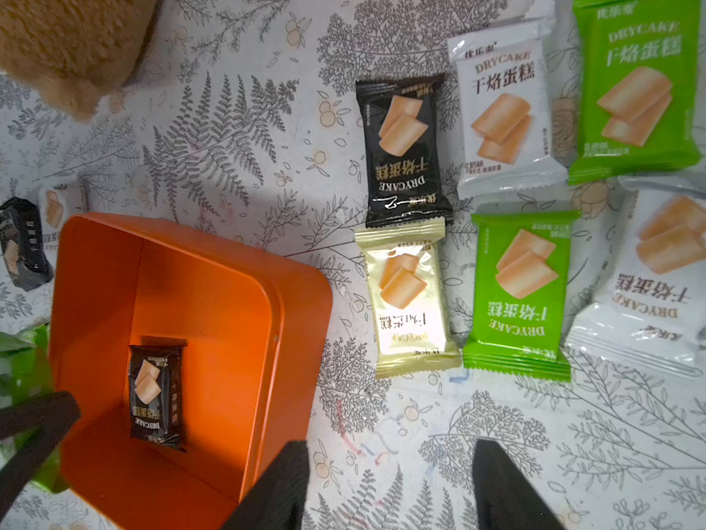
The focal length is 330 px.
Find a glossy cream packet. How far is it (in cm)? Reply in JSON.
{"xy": [400, 249], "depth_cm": 18.7}
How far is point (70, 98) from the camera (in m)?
0.216
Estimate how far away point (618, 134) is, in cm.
15.6
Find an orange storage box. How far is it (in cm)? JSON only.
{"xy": [149, 278], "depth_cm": 27.9}
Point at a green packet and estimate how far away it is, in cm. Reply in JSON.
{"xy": [637, 16], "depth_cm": 15.0}
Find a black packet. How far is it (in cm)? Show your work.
Position in the image: (406, 198)
Edge pixels: (399, 80), (408, 220)
Span in the image = √((408 - 399)² + (220 - 80)²) = 140 px
Actual span ≈ 7.8 cm
Distance = focal length × actual span / span in the image = 330 × 7.8 / 140 = 18.4 cm
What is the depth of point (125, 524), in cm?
22.4
